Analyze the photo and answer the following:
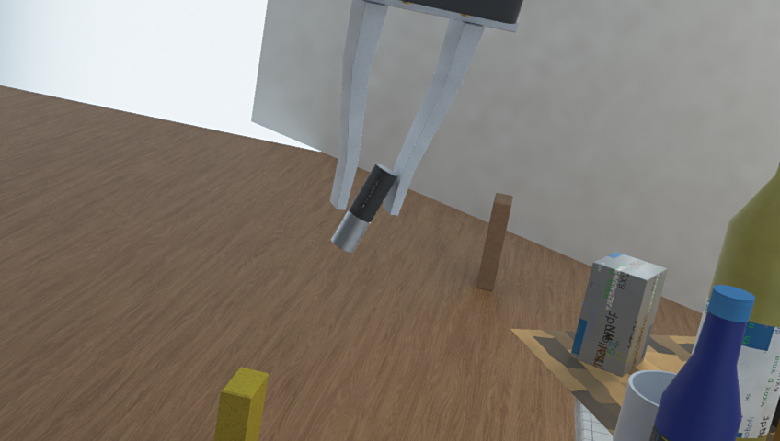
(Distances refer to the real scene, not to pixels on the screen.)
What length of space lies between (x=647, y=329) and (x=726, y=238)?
255 mm

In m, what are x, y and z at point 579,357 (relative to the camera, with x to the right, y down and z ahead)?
(0.222, 0.161, 1.163)

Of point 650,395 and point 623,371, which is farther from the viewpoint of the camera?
point 623,371

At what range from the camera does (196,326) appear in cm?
303.4

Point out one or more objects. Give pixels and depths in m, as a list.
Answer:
- bottle (708, 376): 0.728 m
- battery (364, 208): 0.540 m

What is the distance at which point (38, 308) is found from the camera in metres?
2.963

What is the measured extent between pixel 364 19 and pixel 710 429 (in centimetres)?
42.4

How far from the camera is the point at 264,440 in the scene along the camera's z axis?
245.2 centimetres

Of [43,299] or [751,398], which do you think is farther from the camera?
[43,299]

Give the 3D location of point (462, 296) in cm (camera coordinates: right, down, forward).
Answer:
(27.0, 28.4, 371.3)

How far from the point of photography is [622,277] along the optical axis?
112.1 centimetres

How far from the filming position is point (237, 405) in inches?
85.49

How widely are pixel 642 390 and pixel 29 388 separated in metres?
1.981

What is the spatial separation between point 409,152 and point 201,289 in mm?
2874

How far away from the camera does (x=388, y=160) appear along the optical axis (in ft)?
17.212

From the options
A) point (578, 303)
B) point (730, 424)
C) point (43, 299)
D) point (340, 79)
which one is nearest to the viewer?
point (730, 424)

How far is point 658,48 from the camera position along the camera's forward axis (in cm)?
406.7

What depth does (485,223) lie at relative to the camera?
475.6cm
